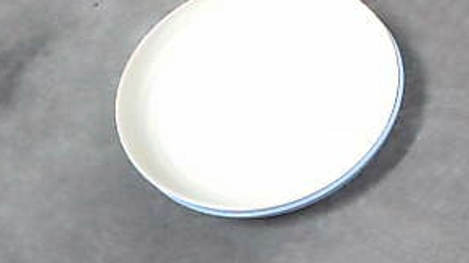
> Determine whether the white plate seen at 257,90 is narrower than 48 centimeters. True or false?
True
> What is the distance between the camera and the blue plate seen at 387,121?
48 centimeters
